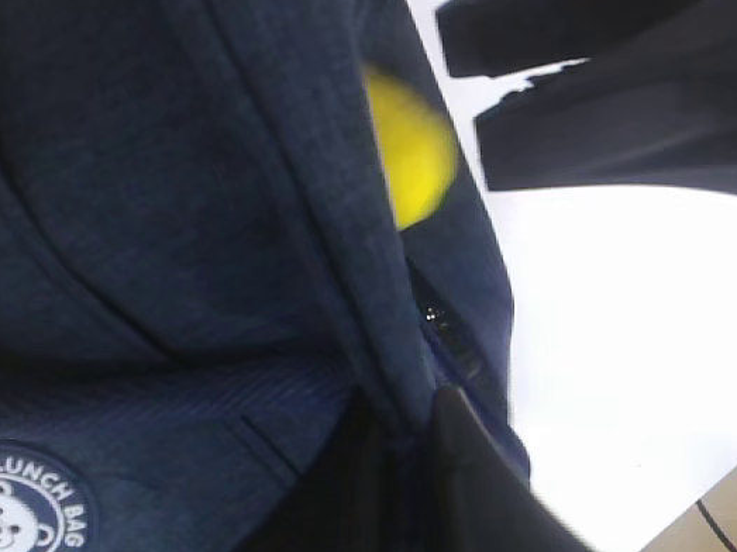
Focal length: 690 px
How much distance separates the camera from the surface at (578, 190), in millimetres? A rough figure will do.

400

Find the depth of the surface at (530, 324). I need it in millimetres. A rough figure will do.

391

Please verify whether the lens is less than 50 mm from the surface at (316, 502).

no

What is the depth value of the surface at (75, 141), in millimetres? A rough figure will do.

117

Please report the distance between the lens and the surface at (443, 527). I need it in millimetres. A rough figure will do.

81

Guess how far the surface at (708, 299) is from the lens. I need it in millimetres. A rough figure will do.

441

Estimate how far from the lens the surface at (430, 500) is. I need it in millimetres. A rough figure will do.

94

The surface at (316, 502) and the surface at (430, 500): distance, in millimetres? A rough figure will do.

18

